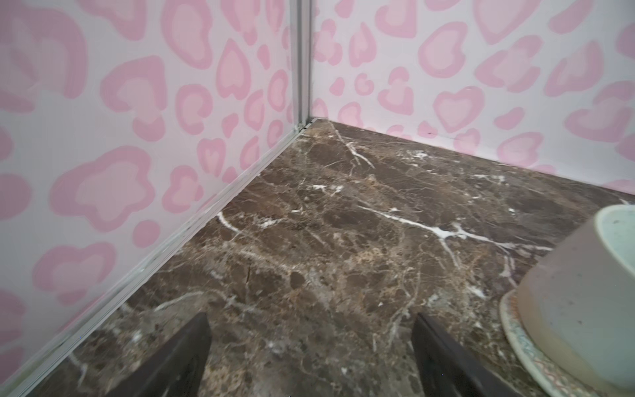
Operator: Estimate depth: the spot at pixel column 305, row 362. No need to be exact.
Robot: roughly 17 centimeters
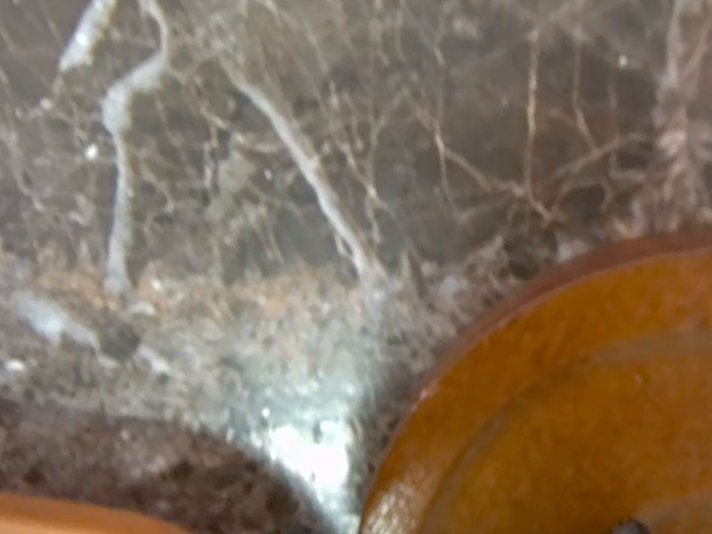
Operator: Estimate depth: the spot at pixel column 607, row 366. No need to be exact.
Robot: roughly 8 centimeters
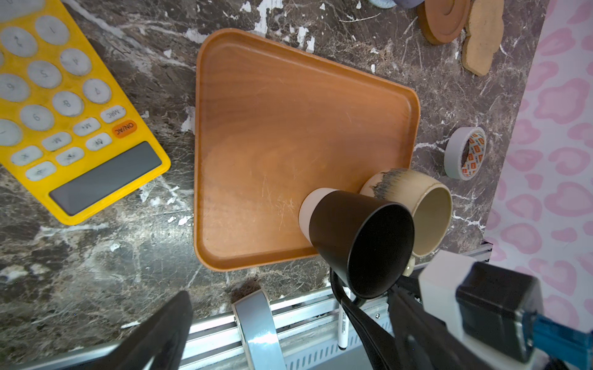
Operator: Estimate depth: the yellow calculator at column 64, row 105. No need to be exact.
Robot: roughly 14 centimeters
